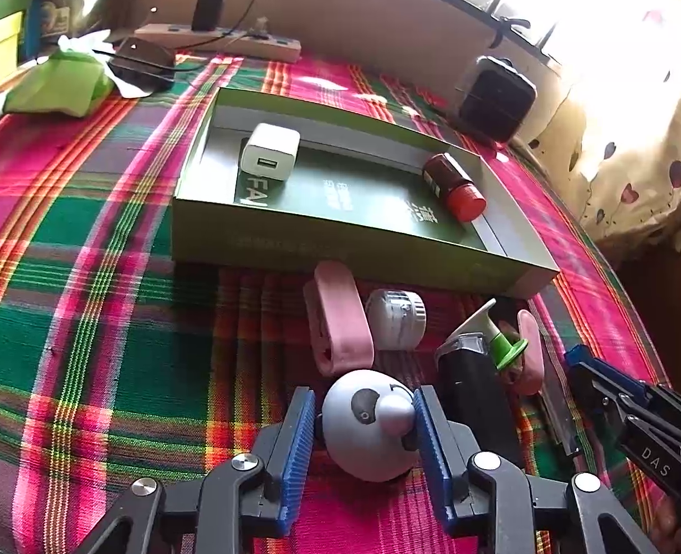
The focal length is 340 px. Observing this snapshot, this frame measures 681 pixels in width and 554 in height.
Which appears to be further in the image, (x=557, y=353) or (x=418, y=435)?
(x=557, y=353)

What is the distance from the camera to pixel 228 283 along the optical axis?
0.502 feet

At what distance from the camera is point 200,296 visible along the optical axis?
0.143 m

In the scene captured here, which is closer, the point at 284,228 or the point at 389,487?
the point at 389,487

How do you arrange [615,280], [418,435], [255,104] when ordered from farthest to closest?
[615,280] > [255,104] > [418,435]

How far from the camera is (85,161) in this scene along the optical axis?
17.2cm

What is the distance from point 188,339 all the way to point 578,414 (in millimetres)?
233

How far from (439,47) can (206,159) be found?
0.577 m

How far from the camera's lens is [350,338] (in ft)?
0.421

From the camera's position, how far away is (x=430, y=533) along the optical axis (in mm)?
104

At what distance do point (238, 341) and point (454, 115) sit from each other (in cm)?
47.4

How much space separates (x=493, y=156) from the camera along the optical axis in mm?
459

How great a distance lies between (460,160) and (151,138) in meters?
0.264

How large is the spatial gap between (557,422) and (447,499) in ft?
0.444

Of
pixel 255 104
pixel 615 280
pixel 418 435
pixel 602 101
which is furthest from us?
pixel 602 101

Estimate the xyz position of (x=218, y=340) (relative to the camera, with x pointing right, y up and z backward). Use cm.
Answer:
(-5.1, -2.5, -13.3)

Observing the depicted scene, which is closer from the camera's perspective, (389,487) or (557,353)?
(389,487)

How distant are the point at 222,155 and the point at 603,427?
1.080 ft

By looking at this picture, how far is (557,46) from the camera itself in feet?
1.689

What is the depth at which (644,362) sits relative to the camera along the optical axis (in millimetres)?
260

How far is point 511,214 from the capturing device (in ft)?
0.843

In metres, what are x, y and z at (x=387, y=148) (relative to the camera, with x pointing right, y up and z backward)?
(0.039, 0.110, -0.276)

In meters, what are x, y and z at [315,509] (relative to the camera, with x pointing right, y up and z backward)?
(-0.010, -0.081, -0.100)
